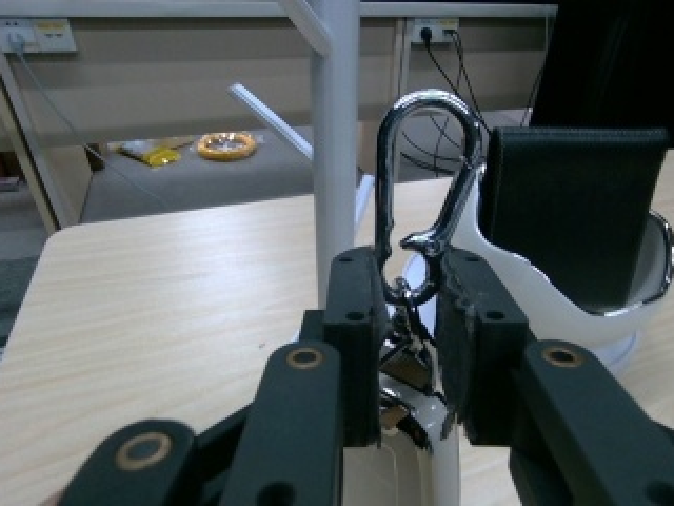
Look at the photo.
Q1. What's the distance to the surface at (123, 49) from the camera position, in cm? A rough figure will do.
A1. 127 cm

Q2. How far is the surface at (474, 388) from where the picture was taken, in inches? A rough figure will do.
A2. 3 in

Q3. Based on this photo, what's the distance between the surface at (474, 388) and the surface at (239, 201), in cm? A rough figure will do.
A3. 176 cm

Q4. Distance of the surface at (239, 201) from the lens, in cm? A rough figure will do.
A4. 178 cm

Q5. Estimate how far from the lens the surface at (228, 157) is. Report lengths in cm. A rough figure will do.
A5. 207 cm

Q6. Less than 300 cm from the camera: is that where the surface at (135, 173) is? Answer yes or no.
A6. Yes

